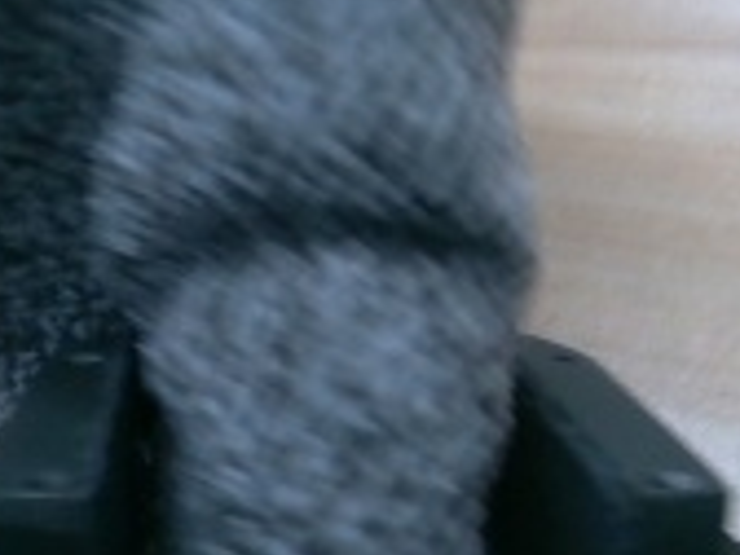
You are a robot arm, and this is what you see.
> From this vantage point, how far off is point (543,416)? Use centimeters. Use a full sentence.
The camera's distance to point (543,416) comes out to 8.1 cm.
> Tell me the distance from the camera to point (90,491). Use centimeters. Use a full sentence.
From the lens, point (90,491) is about 6.6 cm away.
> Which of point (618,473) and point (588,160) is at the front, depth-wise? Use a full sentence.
In the comparison between point (618,473) and point (588,160), the closer to the camera is point (618,473).
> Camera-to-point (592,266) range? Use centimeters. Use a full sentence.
In this image, the depth of point (592,266) is roughly 12.9 cm.
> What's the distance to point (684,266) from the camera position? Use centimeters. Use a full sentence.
From where the picture was taken, point (684,266) is about 12.7 cm away.
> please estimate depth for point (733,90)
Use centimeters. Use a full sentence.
Along the camera's viewing axis, point (733,90) is 13.8 cm out.
